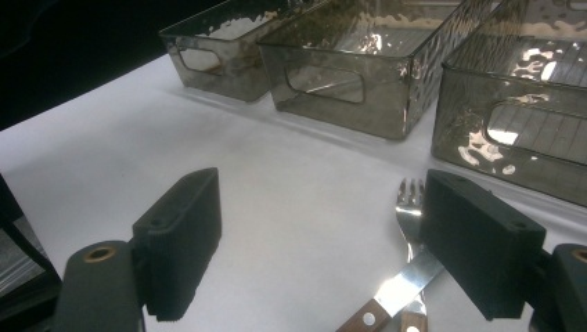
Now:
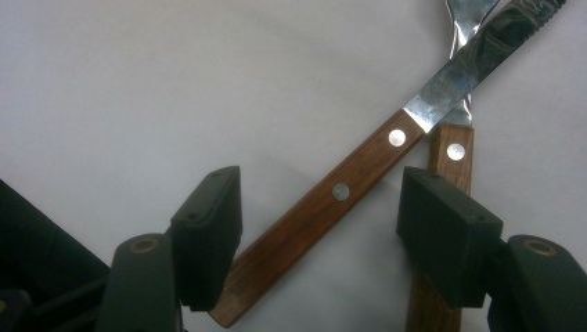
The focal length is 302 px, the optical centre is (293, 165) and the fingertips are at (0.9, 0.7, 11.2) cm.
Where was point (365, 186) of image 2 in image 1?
out of view
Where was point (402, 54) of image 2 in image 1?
[377, 259]
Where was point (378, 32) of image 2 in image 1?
[361, 244]
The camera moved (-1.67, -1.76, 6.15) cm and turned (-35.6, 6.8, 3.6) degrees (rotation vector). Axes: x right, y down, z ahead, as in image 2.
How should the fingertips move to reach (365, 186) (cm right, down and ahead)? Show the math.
In image 1: out of view, so can't triangulate
Estimated depth ~ 10.5 cm
Right of the camera = (x - centre x) * depth / focal length = (365 - 293) * 10.5 / 302 = 2.5 cm
Down from the camera = (y - centre y) * depth / focal length = (186 - 165) * 10.5 / 302 = 0.7 cm
From the fingertips = (right, down, depth) - fingertips = (2.5, 0.7, 10.5) - (0.9, 0.7, 11.2) = (1.6, 0.0, -0.7) cm
Between the fingers? yes
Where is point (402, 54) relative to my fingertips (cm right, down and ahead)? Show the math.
In image 1: (377, 259)
Lens distortion: small
With the camera's turn undone = (377, 259) rotated by (35.6, -6.8, -3.6) degrees = (339, 61)
Shift in x = 339 - 402 = -63 px
Pixels from centre = 339 - 293 = 46 px
Depth = (focal length * move right - pixels from centre * move ahead) / shift = (302 * (-1.67) - 46 * 6.15) / (-63) = (-504.34 - 282.9) / (-63) = -787.24 / (-63) = 12.5 cm
Right of the camera = (x - centre x) * depth / focal length = (402 - 293) * 12.5 / 302 = 4.5 cm
Down from the camera = (y - centre y) * depth / focal length = (54 - 165) * 12.5 / 302 = -4.6 cm
From the fingertips = (right, down, depth) - fingertips = (4.5, -4.6, 12.5) - (0.9, 0.7, 11.2) = (3.6, -5.3, 1.3) cm
Between the fingers? no
